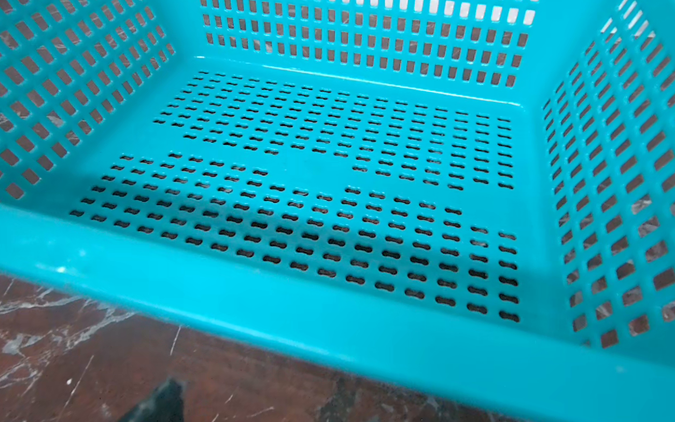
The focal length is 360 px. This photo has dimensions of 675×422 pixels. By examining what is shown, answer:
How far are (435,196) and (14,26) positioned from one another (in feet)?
0.81

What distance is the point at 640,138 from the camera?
151mm

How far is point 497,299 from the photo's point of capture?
7.01 inches

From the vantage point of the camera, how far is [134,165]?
9.33 inches

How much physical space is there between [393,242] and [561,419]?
13.9 centimetres

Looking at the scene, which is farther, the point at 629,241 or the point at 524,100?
the point at 524,100

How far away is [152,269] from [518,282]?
0.556 feet

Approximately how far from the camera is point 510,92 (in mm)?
270

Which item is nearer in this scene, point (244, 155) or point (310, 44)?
point (244, 155)

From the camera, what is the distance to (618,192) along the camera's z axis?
155 millimetres

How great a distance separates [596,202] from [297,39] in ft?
0.77

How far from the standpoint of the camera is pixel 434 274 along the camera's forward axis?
186 mm

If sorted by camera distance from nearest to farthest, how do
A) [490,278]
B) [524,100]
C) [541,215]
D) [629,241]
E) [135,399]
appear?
[629,241] < [135,399] < [490,278] < [541,215] < [524,100]

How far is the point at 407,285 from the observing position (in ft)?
0.60

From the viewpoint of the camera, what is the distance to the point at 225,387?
0.538 feet

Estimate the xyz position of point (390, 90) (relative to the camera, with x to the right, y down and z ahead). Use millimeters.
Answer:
(43, -91, 285)

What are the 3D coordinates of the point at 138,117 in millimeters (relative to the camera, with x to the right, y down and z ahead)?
(-141, -64, 267)

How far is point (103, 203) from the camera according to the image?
0.721ft

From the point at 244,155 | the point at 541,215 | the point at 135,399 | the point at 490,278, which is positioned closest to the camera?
the point at 135,399

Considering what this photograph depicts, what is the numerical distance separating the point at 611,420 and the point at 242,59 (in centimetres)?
32.0

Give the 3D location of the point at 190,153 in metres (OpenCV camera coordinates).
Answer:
(-0.096, -0.036, 0.244)

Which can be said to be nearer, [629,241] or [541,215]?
[629,241]

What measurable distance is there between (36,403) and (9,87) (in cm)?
14.6
